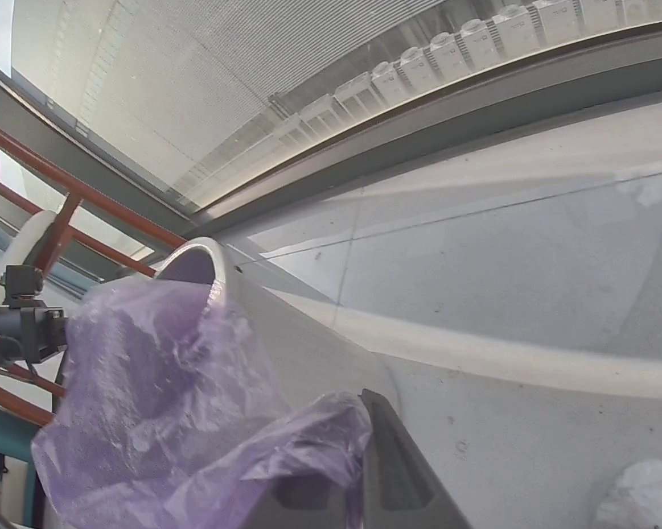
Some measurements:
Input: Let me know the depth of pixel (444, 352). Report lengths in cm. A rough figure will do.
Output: 29 centimetres
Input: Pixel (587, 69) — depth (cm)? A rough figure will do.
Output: 25 centimetres
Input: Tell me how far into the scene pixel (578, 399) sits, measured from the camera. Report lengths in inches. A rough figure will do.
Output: 7 inches
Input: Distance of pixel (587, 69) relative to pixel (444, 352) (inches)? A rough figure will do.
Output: 16 inches
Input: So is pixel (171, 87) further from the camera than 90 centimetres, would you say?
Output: no
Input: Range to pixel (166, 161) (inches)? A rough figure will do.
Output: 30 inches
